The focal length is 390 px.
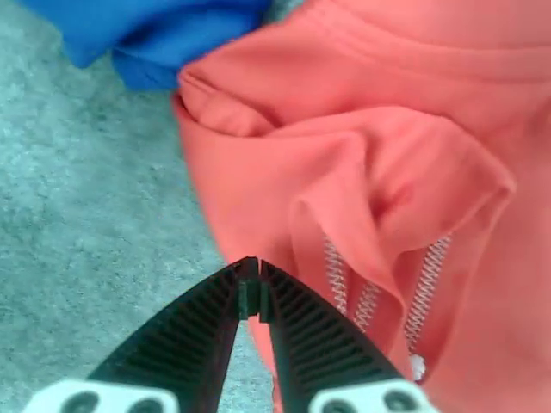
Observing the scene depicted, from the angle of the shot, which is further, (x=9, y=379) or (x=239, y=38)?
(x=9, y=379)

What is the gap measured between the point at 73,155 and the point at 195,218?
0.156 ft

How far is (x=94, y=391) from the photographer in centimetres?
7.2

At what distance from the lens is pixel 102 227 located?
0.151 meters

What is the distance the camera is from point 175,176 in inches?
5.54

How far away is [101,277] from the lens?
162mm

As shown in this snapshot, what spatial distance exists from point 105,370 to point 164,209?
0.075 m

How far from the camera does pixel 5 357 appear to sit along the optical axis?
182 millimetres

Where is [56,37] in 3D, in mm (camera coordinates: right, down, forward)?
(-70, -52, 120)

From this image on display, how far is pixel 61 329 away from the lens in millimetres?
175

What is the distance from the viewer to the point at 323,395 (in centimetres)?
7.4

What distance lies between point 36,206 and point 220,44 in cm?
9.6

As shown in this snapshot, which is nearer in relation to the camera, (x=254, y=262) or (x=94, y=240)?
(x=254, y=262)

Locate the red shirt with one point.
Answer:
(371, 163)

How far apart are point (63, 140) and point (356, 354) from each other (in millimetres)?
118

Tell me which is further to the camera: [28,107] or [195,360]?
[28,107]

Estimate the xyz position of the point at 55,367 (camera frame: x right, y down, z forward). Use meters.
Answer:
(-0.110, 0.077, 0.186)

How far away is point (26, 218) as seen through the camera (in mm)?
149
